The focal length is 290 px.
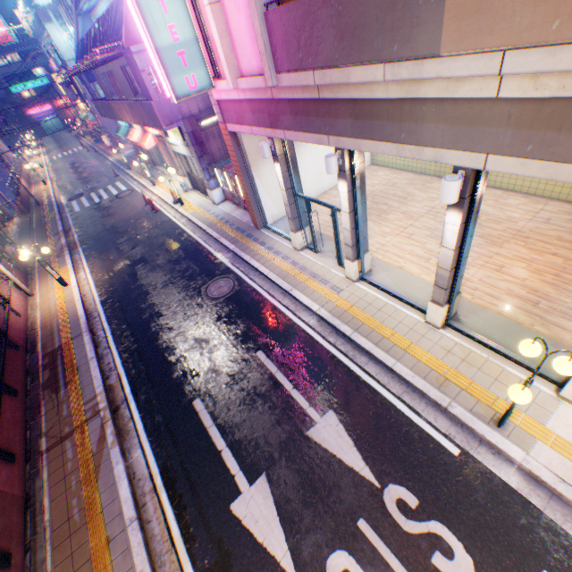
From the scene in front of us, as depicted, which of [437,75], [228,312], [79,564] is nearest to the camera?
[437,75]

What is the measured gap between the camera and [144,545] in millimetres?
5508

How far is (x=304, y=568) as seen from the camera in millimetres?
4941

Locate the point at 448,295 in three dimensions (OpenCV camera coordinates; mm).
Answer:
(3886, 225, 6852)

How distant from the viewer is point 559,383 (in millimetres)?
5828

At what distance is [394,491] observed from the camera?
5.43 metres

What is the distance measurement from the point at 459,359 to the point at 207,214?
13.5m

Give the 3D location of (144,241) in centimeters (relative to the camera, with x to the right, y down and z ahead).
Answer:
(-769, -240, 1552)

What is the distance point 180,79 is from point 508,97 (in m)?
8.12

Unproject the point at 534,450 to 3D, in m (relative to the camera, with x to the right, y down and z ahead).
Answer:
(4.55, 3.01, 5.25)

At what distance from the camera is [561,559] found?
14.4ft

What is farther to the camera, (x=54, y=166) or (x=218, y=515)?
(x=54, y=166)

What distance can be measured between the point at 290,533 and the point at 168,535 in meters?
2.49

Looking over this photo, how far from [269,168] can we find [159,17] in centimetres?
577

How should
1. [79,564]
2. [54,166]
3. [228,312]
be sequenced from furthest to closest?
[54,166] → [228,312] → [79,564]

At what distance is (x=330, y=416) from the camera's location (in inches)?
263

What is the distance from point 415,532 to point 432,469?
1092mm

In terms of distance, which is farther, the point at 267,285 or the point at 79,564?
the point at 267,285

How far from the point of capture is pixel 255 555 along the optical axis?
17.1 ft

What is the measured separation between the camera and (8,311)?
10.7 meters

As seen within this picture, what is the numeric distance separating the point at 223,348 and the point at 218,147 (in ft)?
36.9

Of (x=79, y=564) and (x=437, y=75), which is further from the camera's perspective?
(x=79, y=564)

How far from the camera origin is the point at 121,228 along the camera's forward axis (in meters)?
17.6
